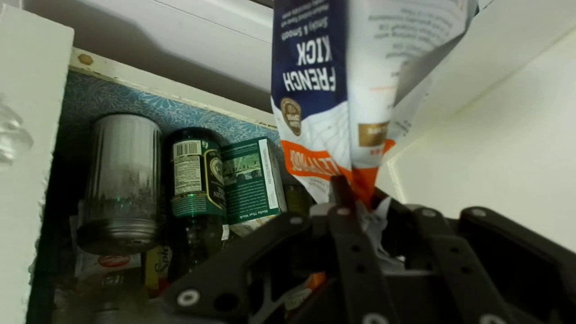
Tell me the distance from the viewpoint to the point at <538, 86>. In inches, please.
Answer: Approx. 11.6 inches.
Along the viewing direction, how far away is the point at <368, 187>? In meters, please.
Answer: Approx. 0.150 meters.
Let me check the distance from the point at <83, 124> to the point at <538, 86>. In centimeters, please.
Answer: Approx. 45.0 centimeters.
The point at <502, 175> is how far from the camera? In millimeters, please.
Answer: Approx. 322 millimeters.
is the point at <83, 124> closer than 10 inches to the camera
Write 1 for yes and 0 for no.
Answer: 0
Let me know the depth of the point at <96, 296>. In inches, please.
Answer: Approx. 17.0 inches.
